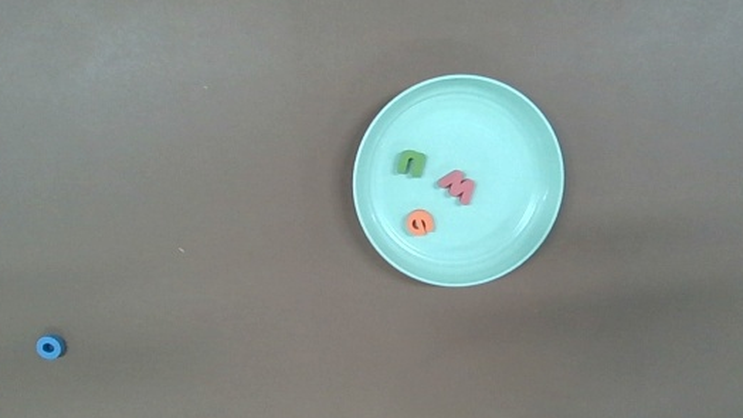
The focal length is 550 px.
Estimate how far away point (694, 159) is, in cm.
53.9
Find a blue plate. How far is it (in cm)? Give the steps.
Pixel: (474, 125)
Edges: (353, 180), (563, 180)
Size in the image = 563 - 353 = 210 px
Actual size ≈ 19.7 cm
Depth = focal length * actual size / size in the image = 550 * 19.7 / 210 = 51.6 cm
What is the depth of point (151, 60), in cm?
50.3
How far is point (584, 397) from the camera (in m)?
0.60
